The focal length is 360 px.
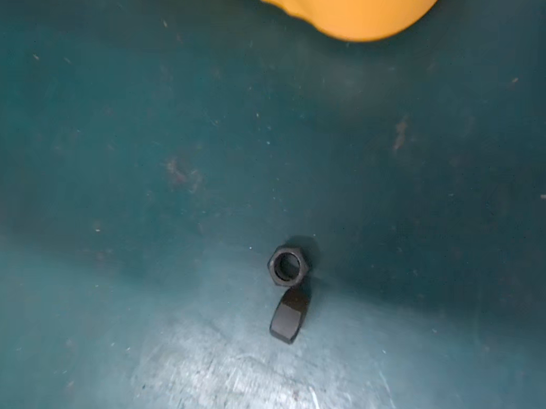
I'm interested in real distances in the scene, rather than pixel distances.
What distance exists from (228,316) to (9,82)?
178 mm

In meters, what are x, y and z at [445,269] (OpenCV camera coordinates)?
(0.081, 0.029, 0.158)

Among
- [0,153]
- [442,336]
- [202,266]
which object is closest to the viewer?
[442,336]

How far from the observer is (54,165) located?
211 millimetres

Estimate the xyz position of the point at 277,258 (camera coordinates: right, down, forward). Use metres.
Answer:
(0.003, 0.024, 0.169)

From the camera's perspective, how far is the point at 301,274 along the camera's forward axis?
0.163m

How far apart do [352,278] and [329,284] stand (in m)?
0.011

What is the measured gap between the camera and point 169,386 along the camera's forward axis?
0.183 m

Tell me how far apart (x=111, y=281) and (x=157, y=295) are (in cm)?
2.7

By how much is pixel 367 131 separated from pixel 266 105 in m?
0.052

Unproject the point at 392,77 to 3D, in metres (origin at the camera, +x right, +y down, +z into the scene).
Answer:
(0.059, -0.057, 0.174)

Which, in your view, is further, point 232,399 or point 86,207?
point 86,207

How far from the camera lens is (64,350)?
0.198 m

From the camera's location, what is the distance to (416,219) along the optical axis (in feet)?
0.538

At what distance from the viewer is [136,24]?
0.689ft

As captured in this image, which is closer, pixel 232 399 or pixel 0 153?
pixel 232 399

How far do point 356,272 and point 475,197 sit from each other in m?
0.064

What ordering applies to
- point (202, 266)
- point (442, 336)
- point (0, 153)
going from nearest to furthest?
point (442, 336) < point (202, 266) < point (0, 153)

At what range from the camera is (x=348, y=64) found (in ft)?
0.591

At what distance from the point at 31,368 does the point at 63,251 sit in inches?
2.47

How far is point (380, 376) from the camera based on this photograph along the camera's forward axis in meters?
0.159

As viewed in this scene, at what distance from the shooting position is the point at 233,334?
178 millimetres

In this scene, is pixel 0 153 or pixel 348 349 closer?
pixel 348 349
